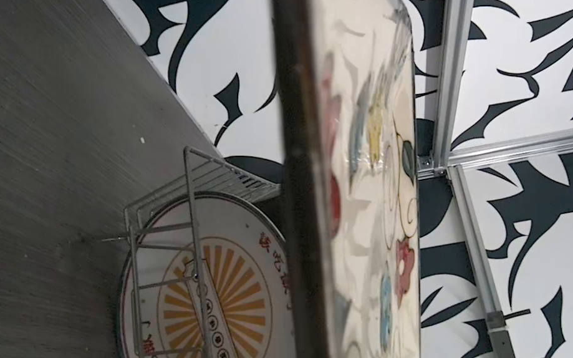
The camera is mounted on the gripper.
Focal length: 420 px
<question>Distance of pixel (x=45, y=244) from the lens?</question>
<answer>13.7 in</answer>
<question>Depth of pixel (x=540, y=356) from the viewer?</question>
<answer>27.1 in</answer>
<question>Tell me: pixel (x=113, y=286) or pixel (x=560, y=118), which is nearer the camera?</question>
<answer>pixel (x=113, y=286)</answer>
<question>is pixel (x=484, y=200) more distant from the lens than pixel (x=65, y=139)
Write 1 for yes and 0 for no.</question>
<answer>1</answer>
